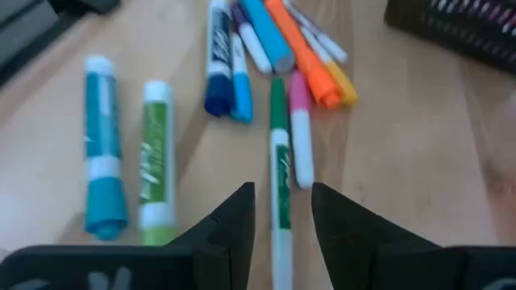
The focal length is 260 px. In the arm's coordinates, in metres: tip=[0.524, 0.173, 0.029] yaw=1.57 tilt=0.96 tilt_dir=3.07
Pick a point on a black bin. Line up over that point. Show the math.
Black bin: at (459, 23)
Spot straight below the gripper: (275, 212)
Gap right in the image ≈ 0.155 m
Gap up in the image ≈ 0.157 m
Image right, in the arm's axes = (cos(yaw), sin(yaw)) = (cos(1.57), sin(1.57)) = (0.001, 1.000)
Image up, in the arm's axes = (-sin(yaw), cos(yaw)) = (-1.000, 0.001)
Move = gap right × image right + gap up × image up = 0.155 × (0.001, 1.000) + 0.157 × (-1.000, 0.001) = (-0.157, 0.155) m
Goal = tip + move = (0.524, 0.173) + (-0.157, 0.155) = (0.367, 0.328) m
Distance to move = √((-0.157)² + 0.155²) = 0.221 m
Already lined up (within 0.02 m)? 0.221 ≥ 0.02, so no
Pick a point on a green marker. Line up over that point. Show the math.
Green marker: at (280, 193)
Spot straight below the gripper: (275, 212)
Gap right in the image ≈ 0.003 m
Gap up in the image ≈ 0.010 m
Image right, in the arm's axes = (cos(yaw), sin(yaw)) = (cos(1.57), sin(1.57)) = (0.001, 1.000)
Image up, in the arm's axes = (-sin(yaw), cos(yaw)) = (-1.000, 0.001)
Move = gap right × image right + gap up × image up = 0.003 × (0.001, 1.000) + 0.010 × (-1.000, 0.001) = (-0.010, 0.003) m
Goal = tip + move = (0.524, 0.173) + (-0.010, 0.003) = (0.514, 0.176) m
Distance to move = √((-0.010)² + 0.003²) = 0.010 m
Already lined up (within 0.02 m)? 0.010 < 0.02, so yes
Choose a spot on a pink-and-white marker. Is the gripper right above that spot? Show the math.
Pink-and-white marker: at (300, 138)
Spot straight below the gripper: (275, 212)
Gap right in the image ≈ 0.017 m
Gap up in the image ≈ 0.047 m
Image right, in the arm's axes = (cos(yaw), sin(yaw)) = (cos(1.57), sin(1.57)) = (0.001, 1.000)
Image up, in the arm's axes = (-sin(yaw), cos(yaw)) = (-1.000, 0.001)
Move = gap right × image right + gap up × image up = 0.017 × (0.001, 1.000) + 0.047 × (-1.000, 0.001) = (-0.047, 0.017) m
Goal = tip + move = (0.524, 0.173) + (-0.047, 0.017) = (0.477, 0.190) m
Distance to move = √((-0.047)² + 0.017²) = 0.050 m
Lined up (within 0.02 m)? 0.050 ≥ 0.02, so no
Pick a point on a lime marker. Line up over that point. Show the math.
Lime marker: at (155, 161)
Spot straight below the gripper: (275, 212)
Gap right in the image ≈ -0.062 m
Gap up in the image ≈ 0.022 m
Image right, in the arm's axes = (cos(yaw), sin(yaw)) = (cos(1.57), sin(1.57)) = (0.001, 1.000)
Image up, in the arm's axes = (-sin(yaw), cos(yaw)) = (-1.000, 0.001)
Move = gap right × image right + gap up × image up = -0.062 × (0.001, 1.000) + 0.022 × (-1.000, 0.001) = (-0.022, -0.062) m
Goal = tip + move = (0.524, 0.173) + (-0.022, -0.062) = (0.502, 0.111) m
Distance to move = √((-0.022)² + (-0.062)²) = 0.066 m
Already lined up (within 0.02 m)? 0.066 ≥ 0.02, so no
